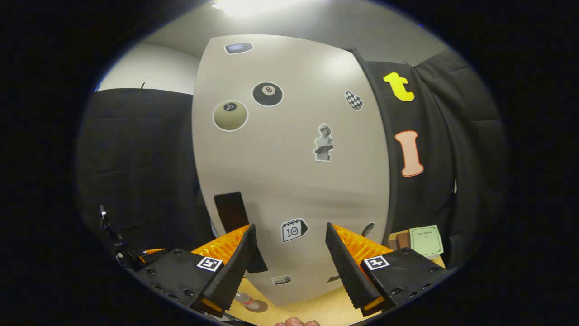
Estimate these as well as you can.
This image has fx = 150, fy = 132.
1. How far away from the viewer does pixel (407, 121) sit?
61.9 cm.
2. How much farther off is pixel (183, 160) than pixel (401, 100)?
20.7 cm.
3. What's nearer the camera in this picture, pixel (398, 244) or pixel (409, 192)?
Pixel (398, 244).
